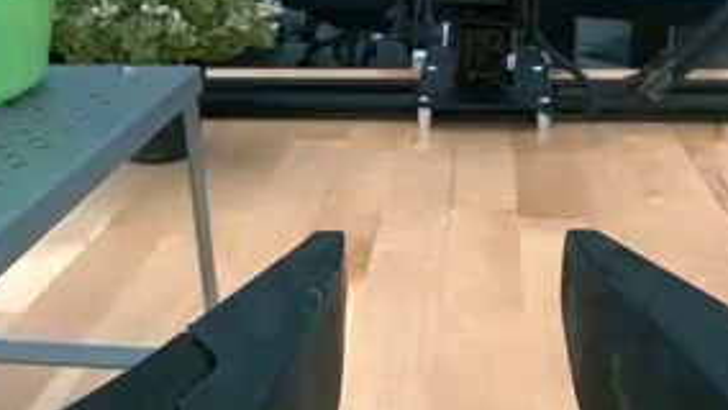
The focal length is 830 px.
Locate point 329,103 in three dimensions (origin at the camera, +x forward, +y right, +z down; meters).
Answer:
(0.801, -0.033, -0.099)

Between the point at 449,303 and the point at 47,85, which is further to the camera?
the point at 449,303

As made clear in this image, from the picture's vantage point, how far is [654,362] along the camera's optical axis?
7.8 centimetres

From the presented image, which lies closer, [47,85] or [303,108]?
[47,85]

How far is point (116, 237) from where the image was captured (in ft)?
1.883

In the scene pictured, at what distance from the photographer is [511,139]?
2.359 ft

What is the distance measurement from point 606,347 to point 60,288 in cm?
47.1

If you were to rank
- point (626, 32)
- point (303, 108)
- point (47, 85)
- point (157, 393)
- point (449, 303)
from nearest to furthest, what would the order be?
point (157, 393)
point (47, 85)
point (449, 303)
point (303, 108)
point (626, 32)

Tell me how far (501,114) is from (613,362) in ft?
2.235

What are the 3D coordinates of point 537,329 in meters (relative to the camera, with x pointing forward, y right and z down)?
(0.445, 0.092, 0.065)

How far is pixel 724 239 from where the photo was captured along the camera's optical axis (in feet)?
1.735

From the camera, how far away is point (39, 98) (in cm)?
33.9

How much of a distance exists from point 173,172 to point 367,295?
0.883 ft

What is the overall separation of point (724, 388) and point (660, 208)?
0.540 metres

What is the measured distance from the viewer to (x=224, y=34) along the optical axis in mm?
627

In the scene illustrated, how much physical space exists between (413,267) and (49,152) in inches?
10.91

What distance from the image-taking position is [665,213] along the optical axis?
568mm

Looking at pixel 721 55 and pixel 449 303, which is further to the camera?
pixel 721 55

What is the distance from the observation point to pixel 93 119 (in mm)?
314

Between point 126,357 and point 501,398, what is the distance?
18.9cm

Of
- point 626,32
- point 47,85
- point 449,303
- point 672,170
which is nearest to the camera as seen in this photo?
point 47,85

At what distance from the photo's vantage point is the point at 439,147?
70.6 cm

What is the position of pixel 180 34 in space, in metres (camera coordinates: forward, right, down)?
(0.601, -0.134, -0.125)
